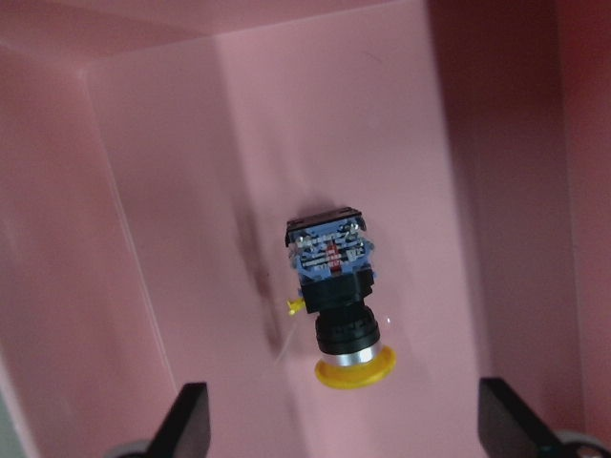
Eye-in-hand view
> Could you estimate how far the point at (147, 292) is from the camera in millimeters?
210 mm.
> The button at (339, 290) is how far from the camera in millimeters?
190 mm.
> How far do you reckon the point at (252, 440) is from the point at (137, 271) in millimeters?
107 mm.
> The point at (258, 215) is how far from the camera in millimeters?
210 mm.
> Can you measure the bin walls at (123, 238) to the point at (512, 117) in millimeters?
191 mm.
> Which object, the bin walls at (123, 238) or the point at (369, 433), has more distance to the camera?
The point at (369, 433).
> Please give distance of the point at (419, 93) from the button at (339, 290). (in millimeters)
99 mm.
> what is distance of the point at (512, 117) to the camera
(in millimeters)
213 mm.
